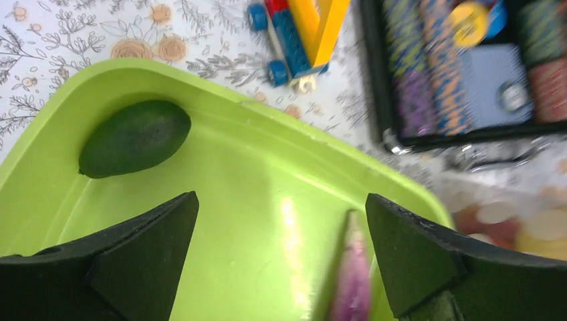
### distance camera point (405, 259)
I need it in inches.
Close to 4.0 in.

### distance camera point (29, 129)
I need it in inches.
Close to 7.8 in.

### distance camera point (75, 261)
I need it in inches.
Close to 2.5 in.

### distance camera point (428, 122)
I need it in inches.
Close to 11.6 in.

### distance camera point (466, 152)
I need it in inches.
Close to 13.9 in.

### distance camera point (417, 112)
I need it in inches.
Close to 11.5 in.

